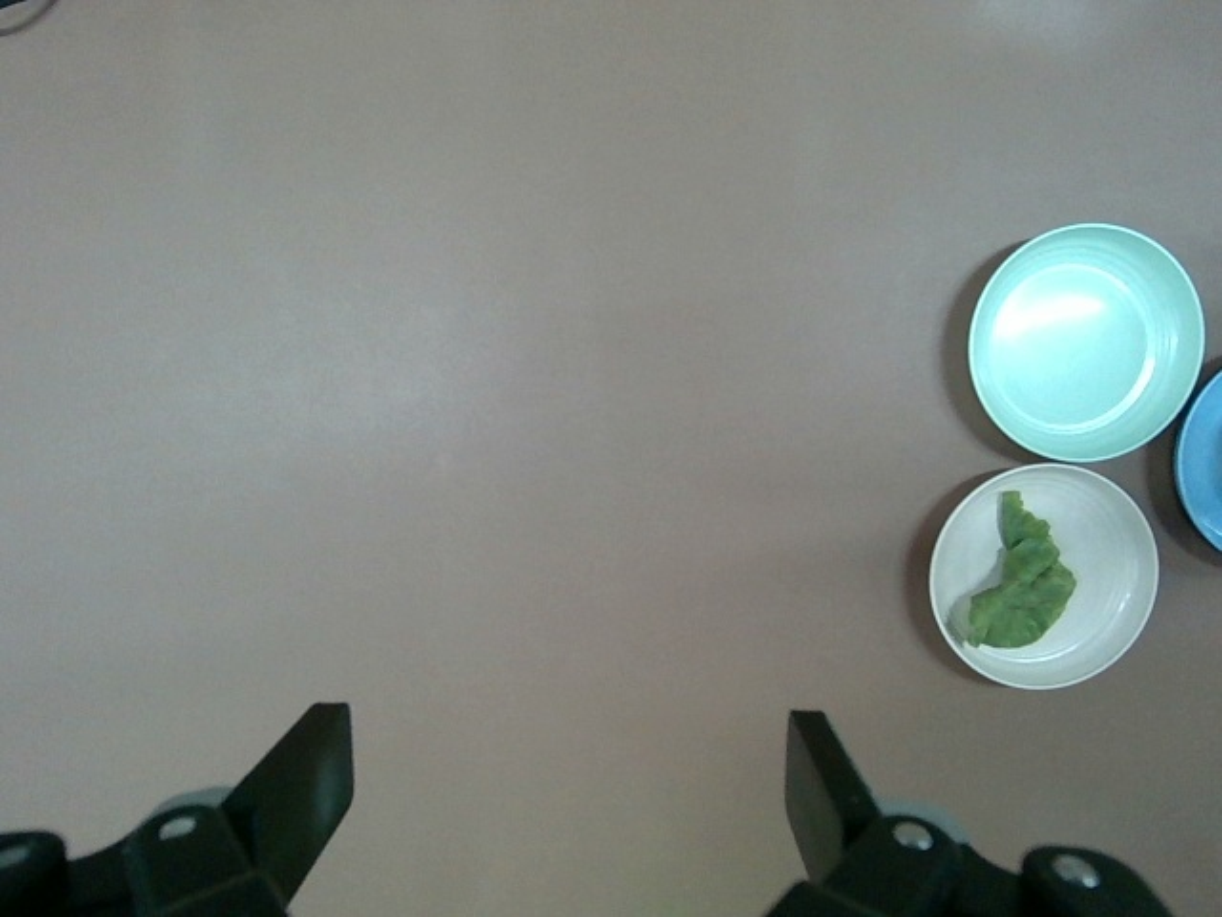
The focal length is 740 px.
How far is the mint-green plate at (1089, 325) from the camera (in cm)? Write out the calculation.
Actual size ~ 19.9 cm
Opposite edges: (1086, 224), (1086, 461)
Size in pixels = 461 - 224 = 237 px
Depth = focal length * actual size / size in pixels = 740 * 19.9 / 237 = 62.1 cm
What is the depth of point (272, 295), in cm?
63.4
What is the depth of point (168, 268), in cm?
63.1
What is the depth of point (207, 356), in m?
0.637
